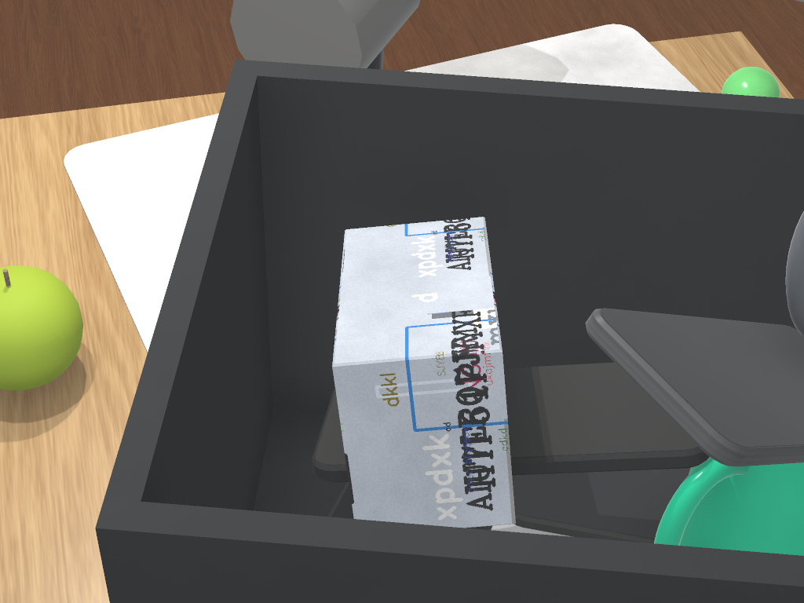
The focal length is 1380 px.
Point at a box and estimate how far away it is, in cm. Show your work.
Position in the image: (422, 376)
Endpoints: (334, 385), (503, 369)
Size in pixels = sqrt((503 - 334)**2 + (385 - 369)**2) = 170 px
True size ~ 6.2 cm
Distance = focal length * true size / size in pixels = 1380 * 6.2 / 170 = 50.3 cm
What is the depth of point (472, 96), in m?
0.602
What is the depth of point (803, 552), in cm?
55.8
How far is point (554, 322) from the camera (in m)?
0.691
